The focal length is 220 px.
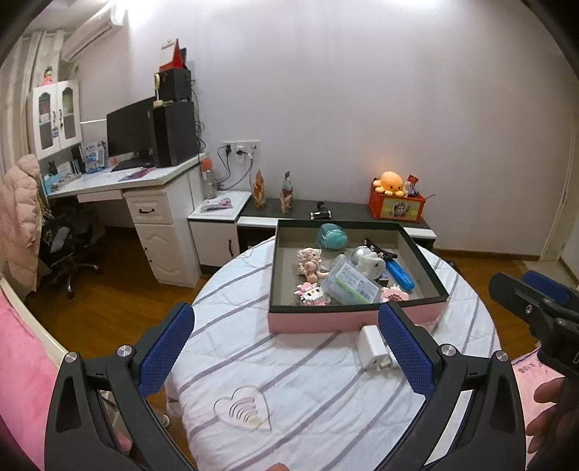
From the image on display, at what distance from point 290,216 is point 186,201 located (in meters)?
0.612

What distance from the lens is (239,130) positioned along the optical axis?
1.289 m

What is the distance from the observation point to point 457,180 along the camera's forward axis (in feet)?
4.087

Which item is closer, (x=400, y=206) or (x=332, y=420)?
(x=332, y=420)

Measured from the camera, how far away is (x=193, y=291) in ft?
4.313

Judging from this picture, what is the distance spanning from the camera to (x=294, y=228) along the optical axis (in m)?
0.477

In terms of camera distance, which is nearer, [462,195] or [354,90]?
[354,90]

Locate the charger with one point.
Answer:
(371, 347)

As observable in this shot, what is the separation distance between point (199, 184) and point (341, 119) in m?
0.977

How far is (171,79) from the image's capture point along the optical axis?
0.880m

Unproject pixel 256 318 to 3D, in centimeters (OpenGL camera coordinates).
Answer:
(-4.2, -12.2, -32.6)

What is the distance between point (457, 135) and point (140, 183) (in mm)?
2004

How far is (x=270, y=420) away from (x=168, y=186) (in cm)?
108.7

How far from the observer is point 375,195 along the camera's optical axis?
1280mm

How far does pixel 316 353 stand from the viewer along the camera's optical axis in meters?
0.273

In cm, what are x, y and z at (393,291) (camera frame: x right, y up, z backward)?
(17.9, -8.6, -32.5)

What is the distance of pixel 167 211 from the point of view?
1033mm

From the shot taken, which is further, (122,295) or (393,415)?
(122,295)
